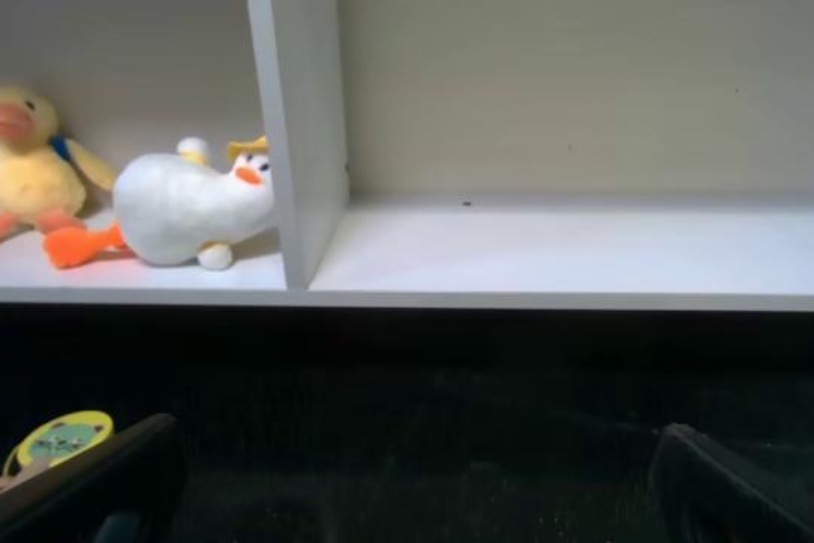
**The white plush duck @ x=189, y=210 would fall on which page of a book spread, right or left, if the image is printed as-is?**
left

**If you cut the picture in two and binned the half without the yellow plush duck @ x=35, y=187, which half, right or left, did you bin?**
right

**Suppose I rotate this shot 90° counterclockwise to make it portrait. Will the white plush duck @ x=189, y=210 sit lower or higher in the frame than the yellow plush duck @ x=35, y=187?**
higher

